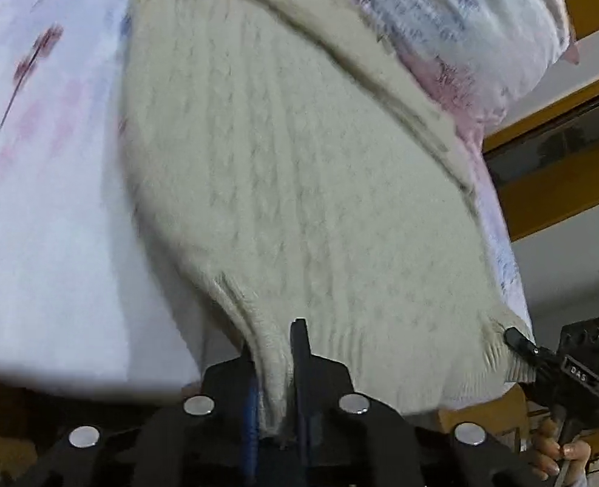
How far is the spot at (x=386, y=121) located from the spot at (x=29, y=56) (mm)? Straight-line distance, the spot at (x=386, y=121) to the spot at (x=29, y=56): 284 millimetres.
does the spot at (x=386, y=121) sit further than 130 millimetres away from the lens yes
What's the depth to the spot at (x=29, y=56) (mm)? From the viewpoint of this photo, the spot at (x=29, y=56) is 97 millimetres away.
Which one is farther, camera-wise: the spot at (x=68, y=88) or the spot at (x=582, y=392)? Of the spot at (x=68, y=88) and the spot at (x=582, y=392), the one sitting further away is the spot at (x=582, y=392).
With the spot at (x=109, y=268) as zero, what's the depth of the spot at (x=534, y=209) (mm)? Depth-wise, the spot at (x=534, y=209) exceeds the spot at (x=109, y=268) by 1669 millimetres.
